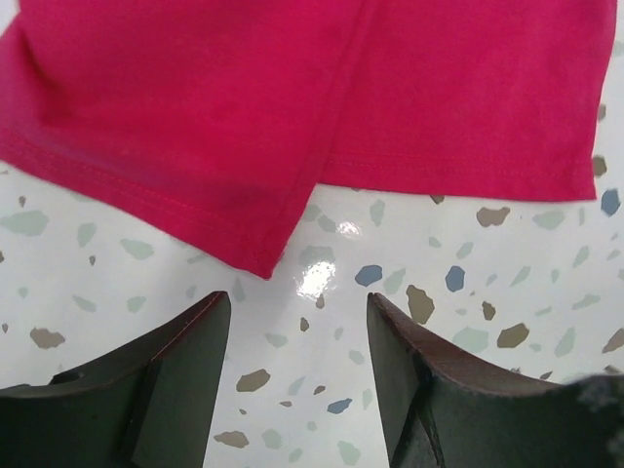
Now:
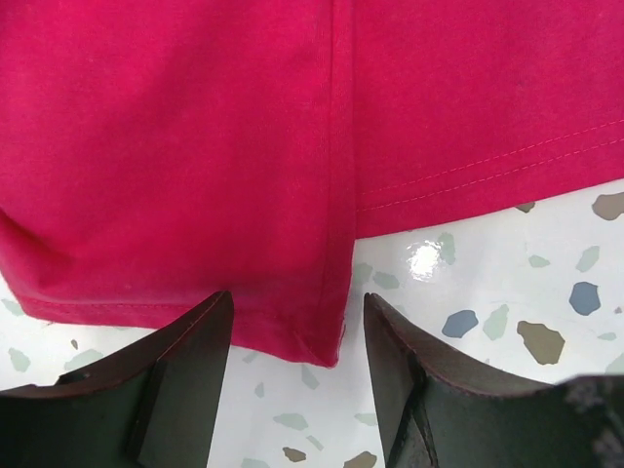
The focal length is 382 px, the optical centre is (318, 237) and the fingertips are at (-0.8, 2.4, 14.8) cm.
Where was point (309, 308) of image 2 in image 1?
[265, 226]
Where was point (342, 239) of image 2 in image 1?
[308, 179]
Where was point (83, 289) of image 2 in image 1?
[75, 143]
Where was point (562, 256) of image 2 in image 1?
[449, 243]
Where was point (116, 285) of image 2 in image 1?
[111, 149]
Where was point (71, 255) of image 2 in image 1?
[75, 110]
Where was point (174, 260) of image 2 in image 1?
[167, 149]
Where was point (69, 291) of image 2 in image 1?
[62, 140]
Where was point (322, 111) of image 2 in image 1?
[329, 76]
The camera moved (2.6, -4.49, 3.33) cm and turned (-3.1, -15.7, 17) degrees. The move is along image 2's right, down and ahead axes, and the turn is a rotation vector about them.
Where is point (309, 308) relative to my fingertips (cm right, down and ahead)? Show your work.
In image 1: (265, 226)
Lens distortion: small
Corrected for the turn = (265, 226) rotated by (3.1, 15.7, -17) degrees = (365, 206)
Shift in y = 206 − 308 = -102 px
Pixels from centre = 206 − 237 = -31 px
Depth = (focal length × move down − pixels from centre × move ahead) / shift = (382 × (-4.49) − (-31) × 3.33) / (-102) = (-1715.18 − (-103.23)) / (-102) = -1611.95 / (-102) = 15.8 cm
Right of the camera = (x − centre x) × depth / focal length = (309 − 318) × 15.8 / 382 = -0.4 cm
Down from the camera = (y − centre y) × depth / focal length = (308 − 237) × 15.8 / 382 = 2.9 cm
Offset = (right, down, depth) − fingertips = (-0.4, 2.9, 15.8) − (-0.8, 2.4, 14.8) = (0.4, 0.5, 1.0) cm
Is that point where the fingertips would close? maybe
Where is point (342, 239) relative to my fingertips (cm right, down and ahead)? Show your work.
In image 1: (308, 179)
Lens distortion: small
Corrected for the turn = (308, 179) rotated by (3.1, 15.7, -17) degrees = (393, 146)
Shift in y = 146 − 239 = -93 px
Pixels from centre = 146 − 237 = -91 px
Depth = (focal length × move down − pixels from centre × move ahead) / shift = (382 × (-4.49) − (-91) × 3.33) / (-93) = (-1715.18 − (-303.03)) / (-93) = -1412.15 / (-93) = 15.2 cm
Right of the camera = (x − centre x) × depth / focal length = (342 − 318) × 15.2 / 382 = 1.0 cm
Down from the camera = (y − centre y) × depth / focal length = (239 − 237) × 15.2 / 382 = 0.1 cm
Offset = (right, down, depth) − fingertips = (1.0, 0.1, 15.2) − (-0.8, 2.4, 14.8) = (1.8, -2.3, 0.4) cm
Is that point where the fingertips would close? no
